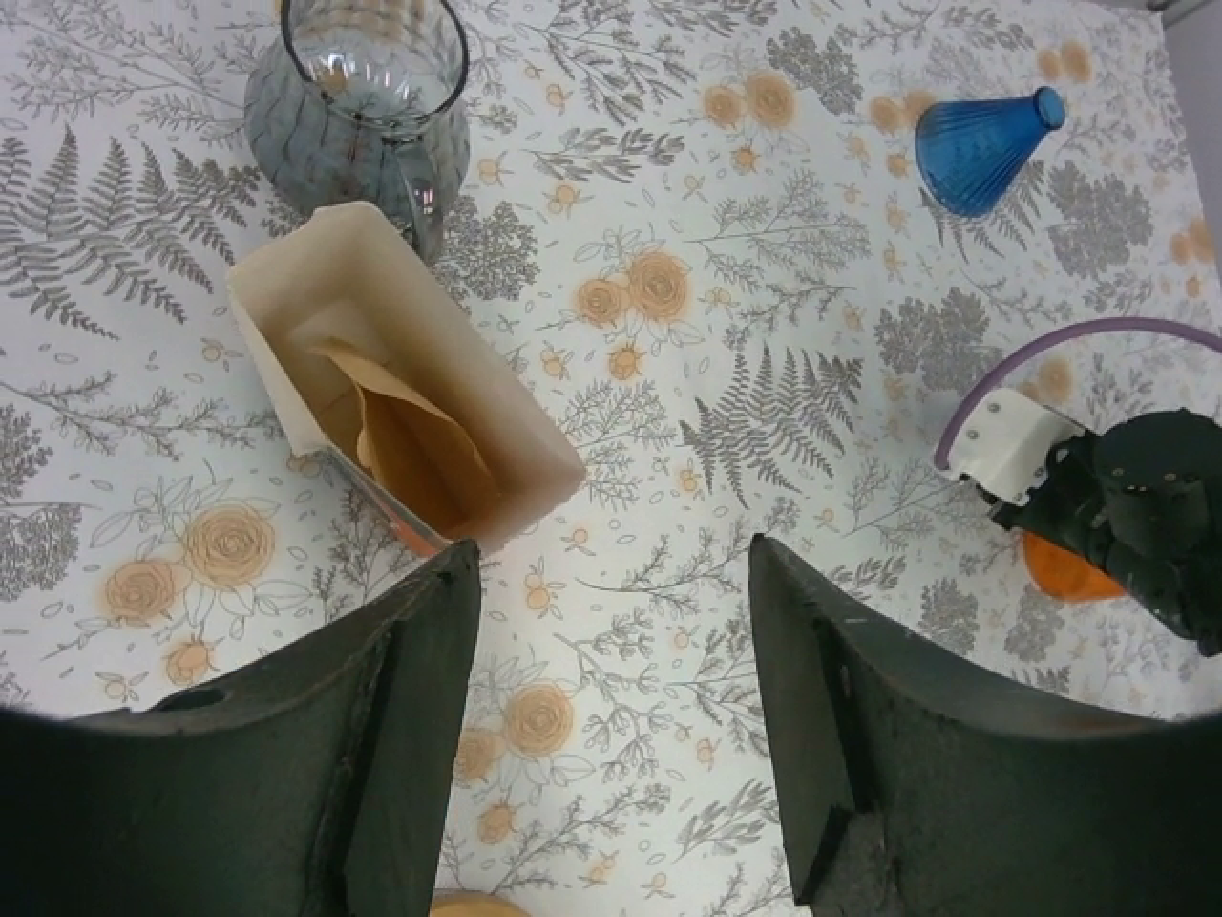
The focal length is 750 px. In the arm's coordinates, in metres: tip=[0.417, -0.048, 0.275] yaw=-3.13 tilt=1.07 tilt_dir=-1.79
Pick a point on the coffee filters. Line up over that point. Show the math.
Coffee filters: at (411, 440)
Going straight down, the gripper lands at: (424, 571)
Offset right in the picture ≈ -0.013 m
Offset up in the picture ≈ 0.062 m
Picture right, in the arm's axes = (cos(yaw), sin(yaw)) = (cos(-3.13), sin(-3.13)) = (-1.000, -0.012)
Picture up, in the arm's axes = (-sin(yaw), cos(yaw)) = (0.012, -1.000)
Move = offset right · picture right + offset up · picture up = -0.013 · (-1.000, -0.012) + 0.062 · (0.012, -1.000) = (0.014, -0.062) m
New position = tip + move = (0.417, -0.048) + (0.014, -0.062) = (0.431, -0.110) m
Length of the move = √(0.014² + (-0.062)²) = 0.064 m
Lined up before the move (within 0.02 m)? 0.064 ≥ 0.02, so no
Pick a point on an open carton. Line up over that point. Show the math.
Open carton: at (270, 365)
Going straight down, the gripper lands at: (424, 571)
Offset right in the picture ≈ -0.073 m
Offset up in the picture ≈ 0.070 m
Picture right, in the arm's axes = (cos(yaw), sin(yaw)) = (cos(-3.13), sin(-3.13)) = (-1.000, -0.012)
Picture up, in the arm's axes = (-sin(yaw), cos(yaw)) = (0.012, -1.000)
Move = offset right · picture right + offset up · picture up = -0.073 · (-1.000, -0.012) + 0.070 · (0.012, -1.000) = (0.074, -0.069) m
New position = tip + move = (0.417, -0.048) + (0.074, -0.069) = (0.491, -0.117) m
Length of the move = √(0.074² + (-0.069)²) = 0.101 m
Lined up before the move (within 0.02 m)? 0.101 ≥ 0.02, so no
